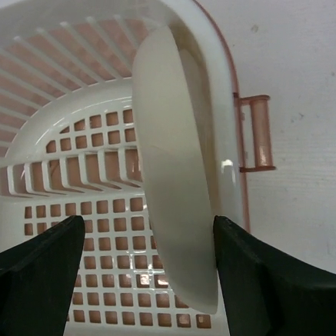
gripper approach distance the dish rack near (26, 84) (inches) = 7.2
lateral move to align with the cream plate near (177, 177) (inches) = right: 0.6
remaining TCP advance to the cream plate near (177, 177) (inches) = 0.5
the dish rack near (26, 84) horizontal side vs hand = left
